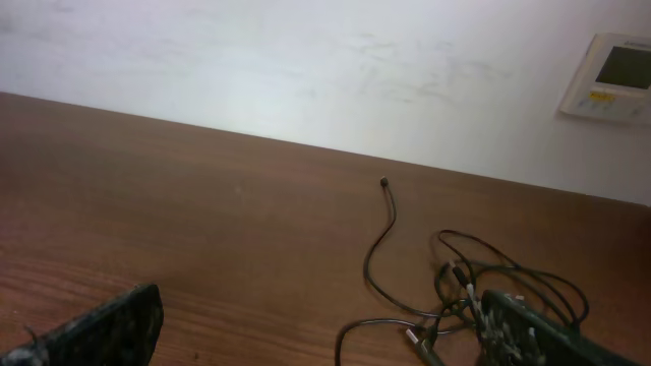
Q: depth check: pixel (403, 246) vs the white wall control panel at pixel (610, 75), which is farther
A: white wall control panel at pixel (610, 75)
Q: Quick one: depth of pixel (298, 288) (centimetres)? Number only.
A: 32.1
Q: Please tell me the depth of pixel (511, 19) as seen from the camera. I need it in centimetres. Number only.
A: 50.0
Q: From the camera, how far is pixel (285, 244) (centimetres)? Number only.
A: 37.3
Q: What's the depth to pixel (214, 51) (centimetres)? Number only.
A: 57.7
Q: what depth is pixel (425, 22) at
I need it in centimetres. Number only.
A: 51.7
